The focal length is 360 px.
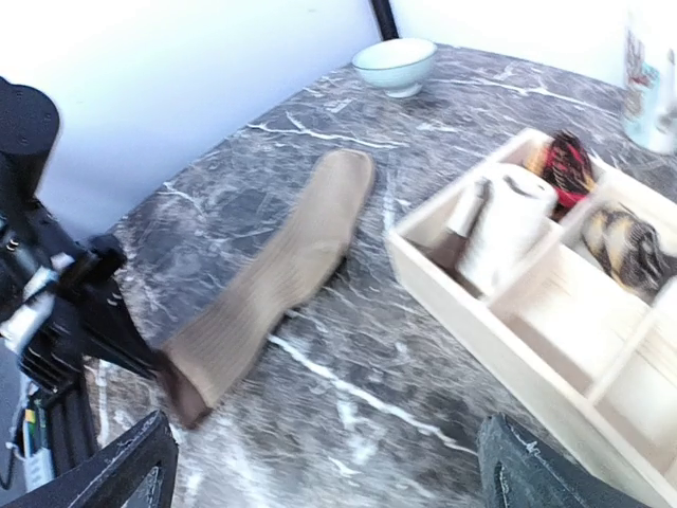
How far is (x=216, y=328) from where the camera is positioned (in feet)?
0.977

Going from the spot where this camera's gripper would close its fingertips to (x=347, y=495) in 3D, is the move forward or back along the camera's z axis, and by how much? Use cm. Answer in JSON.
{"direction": "forward", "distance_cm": 8.7}

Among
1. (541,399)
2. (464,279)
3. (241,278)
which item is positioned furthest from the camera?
(241,278)

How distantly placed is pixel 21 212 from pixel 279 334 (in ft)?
0.696

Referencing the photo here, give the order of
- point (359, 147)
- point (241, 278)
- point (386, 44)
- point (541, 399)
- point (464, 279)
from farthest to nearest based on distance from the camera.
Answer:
1. point (386, 44)
2. point (359, 147)
3. point (241, 278)
4. point (464, 279)
5. point (541, 399)

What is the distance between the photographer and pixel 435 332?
0.761 ft

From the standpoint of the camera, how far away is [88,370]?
0.315 m

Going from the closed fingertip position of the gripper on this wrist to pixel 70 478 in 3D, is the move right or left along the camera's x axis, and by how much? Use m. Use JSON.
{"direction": "left", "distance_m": 0.055}

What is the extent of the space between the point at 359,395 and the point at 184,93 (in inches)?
20.70

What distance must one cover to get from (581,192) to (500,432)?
171 mm

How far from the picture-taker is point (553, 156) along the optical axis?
190 mm

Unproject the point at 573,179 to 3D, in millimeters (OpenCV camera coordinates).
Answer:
(151, -46, 185)

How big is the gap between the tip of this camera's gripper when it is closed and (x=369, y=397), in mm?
133

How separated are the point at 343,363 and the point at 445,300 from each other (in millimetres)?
85

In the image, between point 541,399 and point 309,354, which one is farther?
point 309,354

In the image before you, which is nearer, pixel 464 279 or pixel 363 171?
pixel 464 279

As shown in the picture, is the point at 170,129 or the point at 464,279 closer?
the point at 464,279

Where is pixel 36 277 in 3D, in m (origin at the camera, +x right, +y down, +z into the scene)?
(-0.192, 0.015, 0.185)

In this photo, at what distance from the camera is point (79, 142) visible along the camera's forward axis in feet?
1.491

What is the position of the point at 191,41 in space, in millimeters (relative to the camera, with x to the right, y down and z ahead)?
(-218, -340, 483)

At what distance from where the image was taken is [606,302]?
171 mm

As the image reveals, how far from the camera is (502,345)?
165mm

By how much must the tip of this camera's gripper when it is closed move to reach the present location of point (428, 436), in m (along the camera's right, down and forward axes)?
(0.059, 0.055, 0.096)

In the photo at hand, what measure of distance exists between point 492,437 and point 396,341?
0.149m

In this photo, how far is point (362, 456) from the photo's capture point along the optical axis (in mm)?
194

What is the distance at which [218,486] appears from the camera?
205 millimetres
